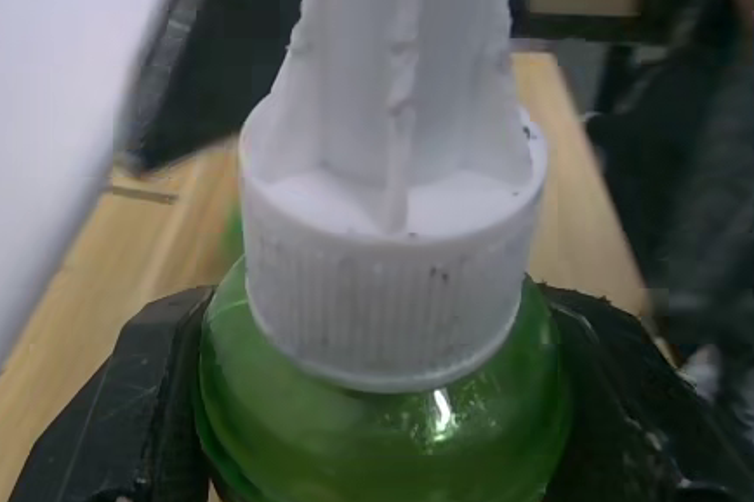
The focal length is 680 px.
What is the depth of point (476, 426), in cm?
6.3
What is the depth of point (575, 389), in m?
0.07
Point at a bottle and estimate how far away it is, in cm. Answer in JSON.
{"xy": [383, 409], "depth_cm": 6.1}
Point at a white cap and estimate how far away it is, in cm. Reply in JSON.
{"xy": [395, 157], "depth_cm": 5.4}
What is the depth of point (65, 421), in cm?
6.4
